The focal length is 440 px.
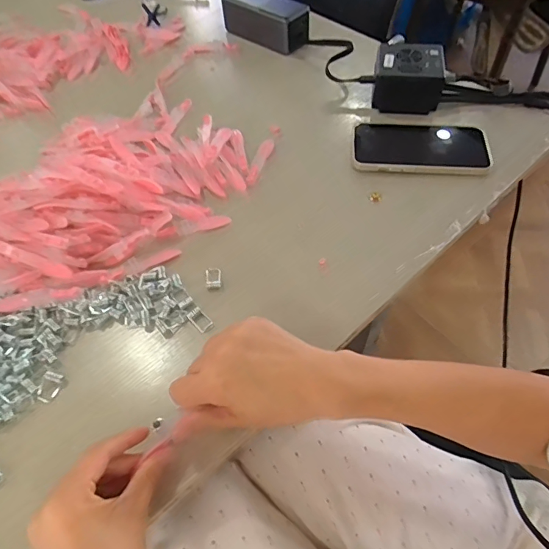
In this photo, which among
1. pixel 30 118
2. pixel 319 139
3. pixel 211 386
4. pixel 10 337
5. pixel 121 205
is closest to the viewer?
pixel 211 386

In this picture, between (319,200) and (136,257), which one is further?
(319,200)

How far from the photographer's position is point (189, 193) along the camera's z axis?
0.46m

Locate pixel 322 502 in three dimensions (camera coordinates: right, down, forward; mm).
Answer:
(40, 190, 365)

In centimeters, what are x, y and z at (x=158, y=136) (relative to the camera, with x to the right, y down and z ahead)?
(-13.7, -16.2, 51.7)

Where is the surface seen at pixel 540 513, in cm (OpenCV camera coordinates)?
(24.7, 22.2, 40.8)

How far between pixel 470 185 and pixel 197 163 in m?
0.29

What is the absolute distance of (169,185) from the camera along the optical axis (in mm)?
455

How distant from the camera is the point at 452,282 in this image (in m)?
1.23

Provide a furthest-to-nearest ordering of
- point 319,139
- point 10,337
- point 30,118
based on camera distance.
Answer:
point 30,118 → point 319,139 → point 10,337

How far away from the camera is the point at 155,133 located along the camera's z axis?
0.52m

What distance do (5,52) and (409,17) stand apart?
4.556 ft

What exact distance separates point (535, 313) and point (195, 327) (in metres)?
1.15

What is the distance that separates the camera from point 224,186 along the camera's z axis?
472mm

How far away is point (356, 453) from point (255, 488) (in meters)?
0.09

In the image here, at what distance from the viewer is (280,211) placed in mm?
460

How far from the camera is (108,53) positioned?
624 mm

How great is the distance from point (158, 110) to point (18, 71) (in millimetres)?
221

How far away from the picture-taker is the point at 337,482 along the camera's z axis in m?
0.36

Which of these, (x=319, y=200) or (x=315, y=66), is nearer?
(x=319, y=200)

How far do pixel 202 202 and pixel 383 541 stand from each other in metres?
0.36

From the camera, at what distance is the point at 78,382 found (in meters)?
0.36

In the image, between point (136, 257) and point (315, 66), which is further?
point (315, 66)
